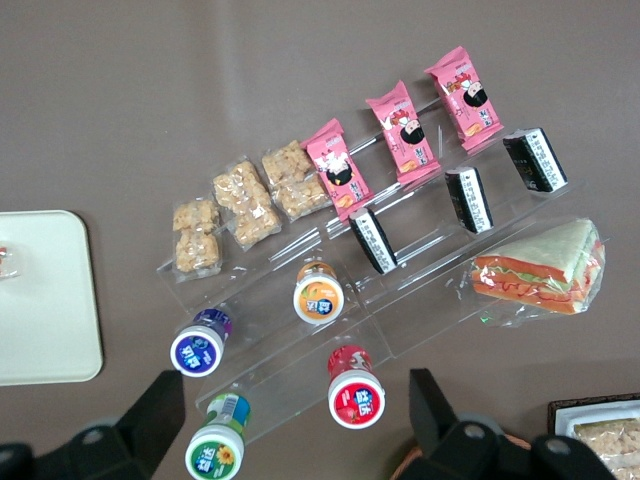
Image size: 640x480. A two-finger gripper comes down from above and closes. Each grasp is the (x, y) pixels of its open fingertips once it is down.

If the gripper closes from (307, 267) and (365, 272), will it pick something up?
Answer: No

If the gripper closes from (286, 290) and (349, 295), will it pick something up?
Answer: Yes

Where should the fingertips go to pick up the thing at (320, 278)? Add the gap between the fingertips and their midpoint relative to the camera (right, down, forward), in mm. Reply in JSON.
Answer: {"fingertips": [[286, 294], [349, 292]], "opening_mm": 74, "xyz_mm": [-7, 61, 446]}

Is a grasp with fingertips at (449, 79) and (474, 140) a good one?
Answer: No

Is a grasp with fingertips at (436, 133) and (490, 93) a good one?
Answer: Yes

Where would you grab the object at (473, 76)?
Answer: [[431, 122], [486, 87]]

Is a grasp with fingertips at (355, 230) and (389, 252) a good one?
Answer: No

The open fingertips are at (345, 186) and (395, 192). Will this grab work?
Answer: No

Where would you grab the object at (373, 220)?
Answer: [[352, 249], [389, 228]]

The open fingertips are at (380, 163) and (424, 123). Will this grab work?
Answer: Yes

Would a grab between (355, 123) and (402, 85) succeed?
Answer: No

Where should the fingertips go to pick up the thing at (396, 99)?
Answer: [[377, 152], [423, 128]]

